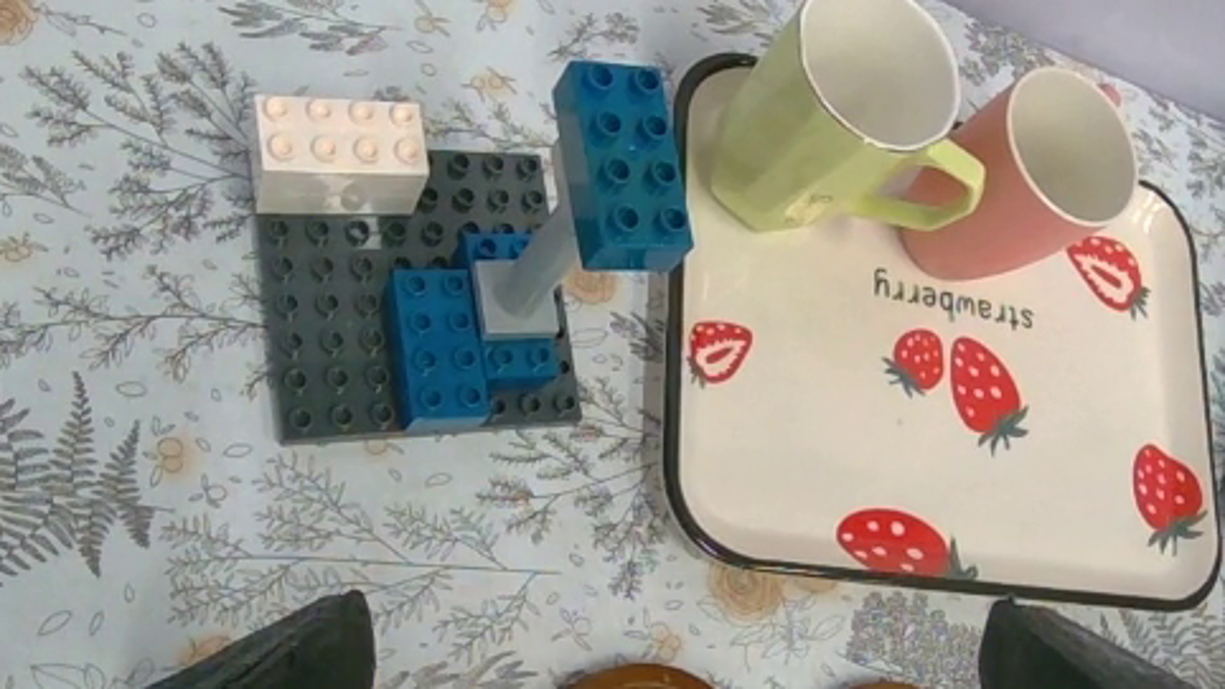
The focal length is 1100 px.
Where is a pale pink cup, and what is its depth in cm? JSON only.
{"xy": [1048, 143], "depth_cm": 55.2}
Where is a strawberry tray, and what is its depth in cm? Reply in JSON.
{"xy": [936, 436], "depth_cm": 58.0}
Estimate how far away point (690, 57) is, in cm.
56.6
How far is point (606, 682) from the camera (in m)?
0.467
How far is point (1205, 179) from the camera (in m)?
0.726
